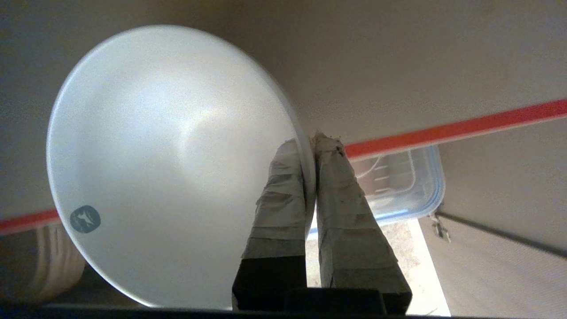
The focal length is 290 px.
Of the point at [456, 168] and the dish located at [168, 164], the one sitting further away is the point at [456, 168].
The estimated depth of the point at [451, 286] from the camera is 0.51m.
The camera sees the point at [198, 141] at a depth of 0.16m.
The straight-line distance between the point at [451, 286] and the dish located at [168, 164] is 0.55m.
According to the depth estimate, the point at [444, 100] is 0.18m from the camera.
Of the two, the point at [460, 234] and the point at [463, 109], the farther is the point at [460, 234].
